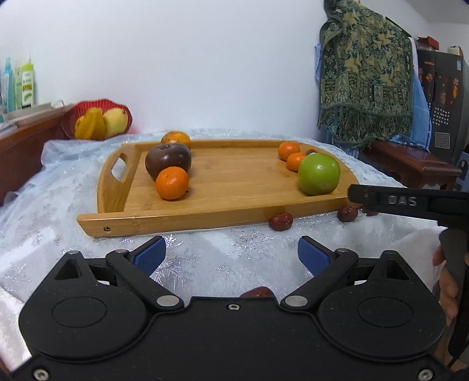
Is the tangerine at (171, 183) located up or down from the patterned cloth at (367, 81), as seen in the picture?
down
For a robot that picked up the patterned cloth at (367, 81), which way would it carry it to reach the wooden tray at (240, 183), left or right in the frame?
left
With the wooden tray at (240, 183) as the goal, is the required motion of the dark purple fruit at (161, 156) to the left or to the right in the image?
right
